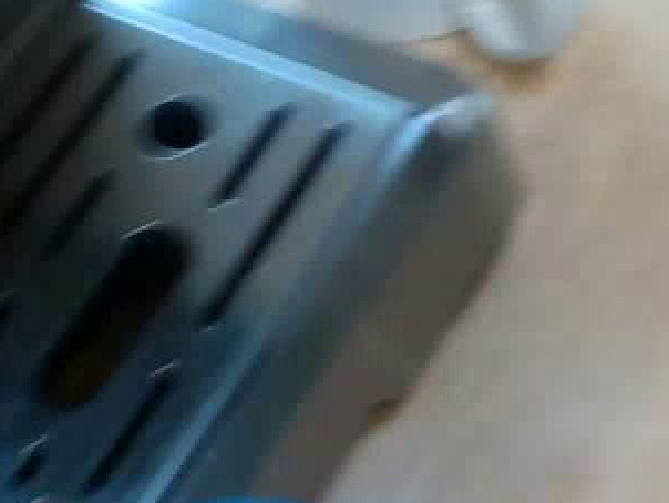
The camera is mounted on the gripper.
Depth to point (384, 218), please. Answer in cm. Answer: 32.2 cm
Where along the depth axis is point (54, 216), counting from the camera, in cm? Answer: 33.2 cm
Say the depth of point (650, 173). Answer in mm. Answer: 389 mm
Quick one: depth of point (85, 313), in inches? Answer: 12.5 in
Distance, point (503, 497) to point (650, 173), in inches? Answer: 4.2 in
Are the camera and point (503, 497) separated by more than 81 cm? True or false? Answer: false
